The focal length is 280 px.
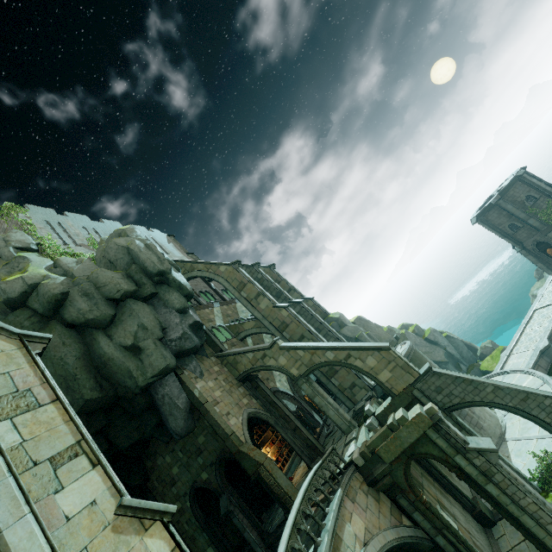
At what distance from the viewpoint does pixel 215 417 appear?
16.8 meters

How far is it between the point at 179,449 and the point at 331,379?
39.2 feet

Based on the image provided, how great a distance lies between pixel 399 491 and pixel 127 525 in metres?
12.1

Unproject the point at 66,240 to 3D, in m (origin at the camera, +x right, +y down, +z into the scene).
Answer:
(-18.22, -3.12, 24.05)

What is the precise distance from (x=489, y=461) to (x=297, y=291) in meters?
22.6

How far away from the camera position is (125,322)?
17.7 m

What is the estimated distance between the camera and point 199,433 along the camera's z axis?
17281 mm

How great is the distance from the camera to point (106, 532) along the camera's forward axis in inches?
235

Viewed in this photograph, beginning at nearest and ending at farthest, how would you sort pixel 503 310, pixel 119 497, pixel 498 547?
pixel 119 497, pixel 498 547, pixel 503 310

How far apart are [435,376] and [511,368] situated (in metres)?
13.4

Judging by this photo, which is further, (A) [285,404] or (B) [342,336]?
(B) [342,336]

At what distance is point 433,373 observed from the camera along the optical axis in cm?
1593

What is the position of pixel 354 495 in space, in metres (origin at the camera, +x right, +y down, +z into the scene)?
(3.47, 9.75, 12.26)

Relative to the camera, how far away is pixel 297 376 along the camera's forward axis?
61.7ft

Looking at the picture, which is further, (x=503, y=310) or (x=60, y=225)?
(x=503, y=310)

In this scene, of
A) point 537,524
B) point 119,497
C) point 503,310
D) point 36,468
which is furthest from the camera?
point 503,310

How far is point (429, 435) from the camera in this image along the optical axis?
40.9ft

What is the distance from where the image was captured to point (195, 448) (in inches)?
685

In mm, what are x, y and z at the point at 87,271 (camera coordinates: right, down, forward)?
(-13219, -333, 19359)

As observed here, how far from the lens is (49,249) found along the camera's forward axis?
69.5ft

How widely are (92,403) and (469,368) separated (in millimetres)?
33780

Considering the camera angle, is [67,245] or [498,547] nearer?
[498,547]

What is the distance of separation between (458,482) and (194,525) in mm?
16975
